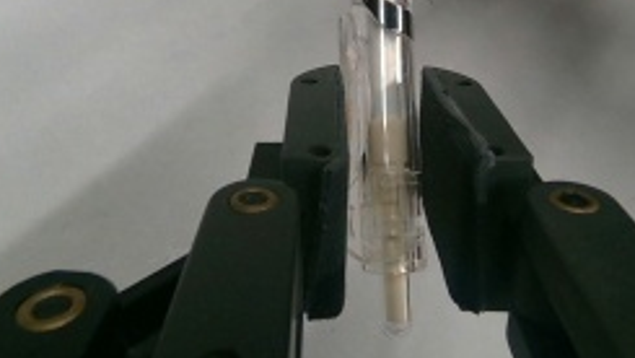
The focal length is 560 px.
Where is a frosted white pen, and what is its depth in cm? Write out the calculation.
Pixel: (384, 211)
Endpoints: (343, 69), (410, 65)
Size in the image = √((410 - 343)² + (69 - 65)²) = 67 px
Actual size ≈ 1.2 cm
Depth = focal length × actual size / size in the image = 560 × 1.2 / 67 = 10.0 cm
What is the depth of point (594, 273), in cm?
6.0
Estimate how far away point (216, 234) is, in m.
0.07
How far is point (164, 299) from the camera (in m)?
0.07
